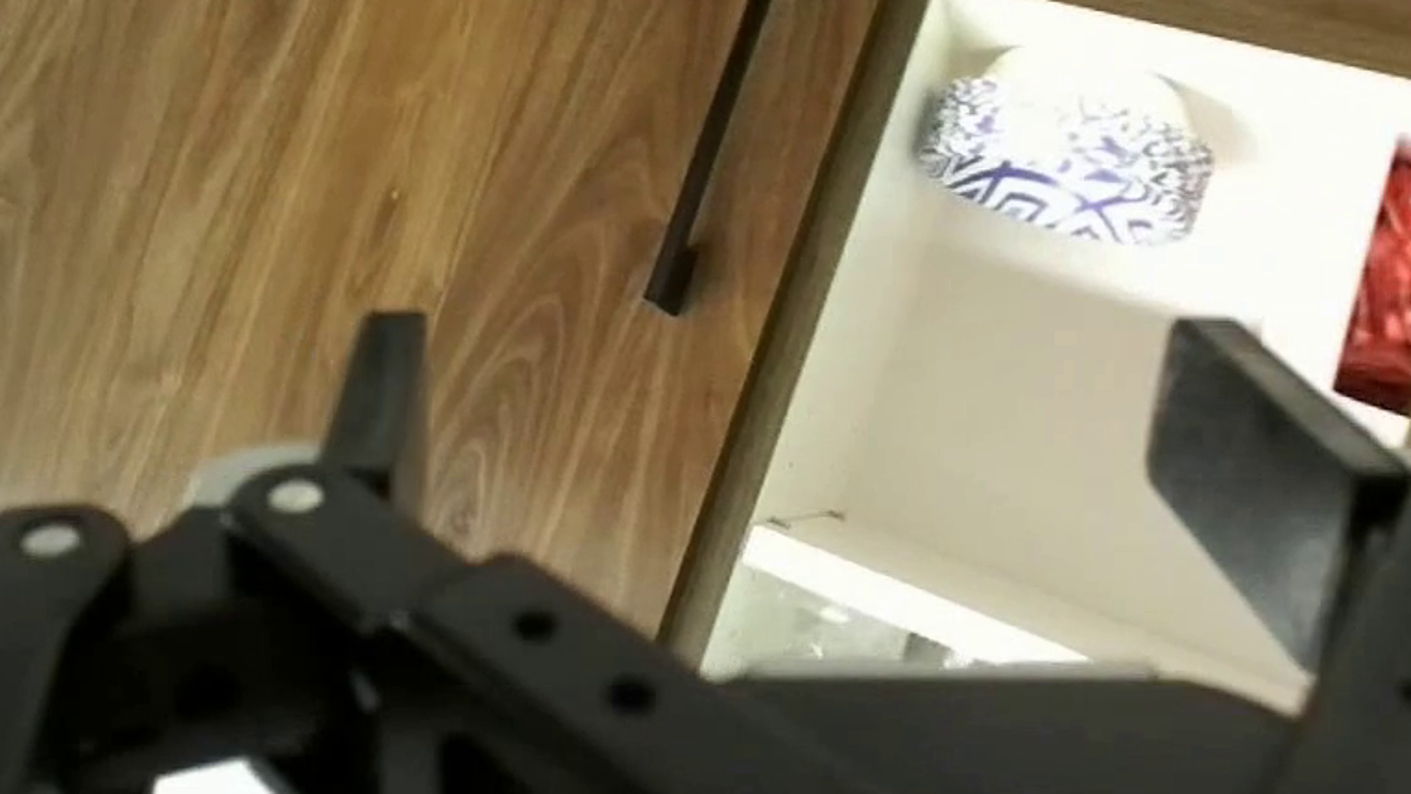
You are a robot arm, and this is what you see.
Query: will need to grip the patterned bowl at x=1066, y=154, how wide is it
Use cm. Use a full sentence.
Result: The patterned bowl at x=1066, y=154 has a width of 9.0 centimeters.
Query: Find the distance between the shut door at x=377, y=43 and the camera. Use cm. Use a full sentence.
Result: Looking through the camera, the shut door at x=377, y=43 is about 79.5 centimeters away.
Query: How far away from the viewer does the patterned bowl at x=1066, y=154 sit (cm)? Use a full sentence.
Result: The patterned bowl at x=1066, y=154 appears at a camera distance of 67.5 centimeters.
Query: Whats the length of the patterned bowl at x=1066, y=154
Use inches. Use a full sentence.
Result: The physical length of the patterned bowl at x=1066, y=154 comes to roughly 5.4 inches.
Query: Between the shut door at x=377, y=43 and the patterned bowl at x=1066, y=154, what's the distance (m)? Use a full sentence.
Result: As the crow flies, the shut door at x=377, y=43 to the patterned bowl at x=1066, y=154 is 0.383 meters.
